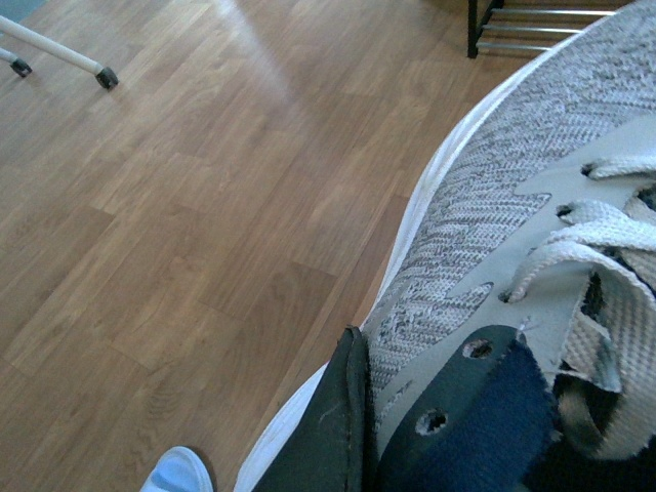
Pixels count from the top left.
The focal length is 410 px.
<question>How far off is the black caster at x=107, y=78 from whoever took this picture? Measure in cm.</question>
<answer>123.2 centimetres</answer>
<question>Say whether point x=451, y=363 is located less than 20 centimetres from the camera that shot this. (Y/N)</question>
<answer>Y</answer>
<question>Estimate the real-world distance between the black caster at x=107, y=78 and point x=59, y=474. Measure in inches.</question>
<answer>43.1 inches</answer>
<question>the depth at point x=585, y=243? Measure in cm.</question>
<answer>7.3 centimetres</answer>
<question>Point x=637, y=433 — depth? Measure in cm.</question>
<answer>7.1 centimetres</answer>
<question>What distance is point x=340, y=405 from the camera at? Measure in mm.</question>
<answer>71 millimetres</answer>
